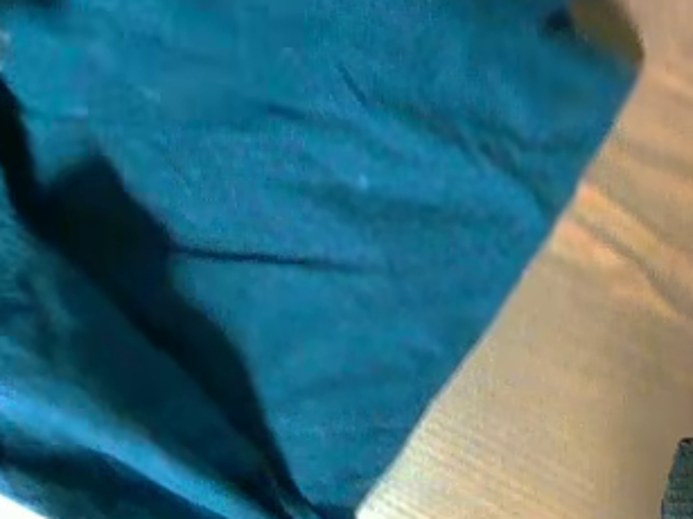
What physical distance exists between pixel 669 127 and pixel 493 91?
0.231 feet

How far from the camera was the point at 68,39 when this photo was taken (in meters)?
0.29

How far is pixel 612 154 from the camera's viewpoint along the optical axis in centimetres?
29.1

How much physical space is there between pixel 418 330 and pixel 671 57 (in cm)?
14.4

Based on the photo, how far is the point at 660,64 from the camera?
28.1 centimetres

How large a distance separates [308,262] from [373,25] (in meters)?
0.10

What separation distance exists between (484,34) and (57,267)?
197 mm

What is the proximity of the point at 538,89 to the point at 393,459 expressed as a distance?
17.0 cm

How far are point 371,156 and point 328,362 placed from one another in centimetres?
9.1

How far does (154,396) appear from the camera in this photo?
0.31 metres

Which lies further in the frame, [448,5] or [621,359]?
[621,359]

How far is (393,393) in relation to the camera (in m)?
0.32

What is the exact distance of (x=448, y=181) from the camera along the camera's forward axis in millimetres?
293

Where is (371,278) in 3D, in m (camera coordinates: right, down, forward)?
(0.010, 0.008, 0.308)

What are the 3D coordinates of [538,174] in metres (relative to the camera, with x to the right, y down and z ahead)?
(0.074, -0.033, 0.290)

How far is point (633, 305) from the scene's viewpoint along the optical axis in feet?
1.00

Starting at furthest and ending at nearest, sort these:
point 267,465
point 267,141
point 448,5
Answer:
point 267,465 → point 267,141 → point 448,5

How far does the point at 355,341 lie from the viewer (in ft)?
1.04

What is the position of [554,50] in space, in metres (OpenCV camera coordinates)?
(0.076, -0.077, 0.274)

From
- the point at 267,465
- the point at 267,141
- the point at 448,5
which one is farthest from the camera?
the point at 267,465

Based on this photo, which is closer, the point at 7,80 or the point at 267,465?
the point at 7,80

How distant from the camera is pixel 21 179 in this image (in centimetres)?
30.8
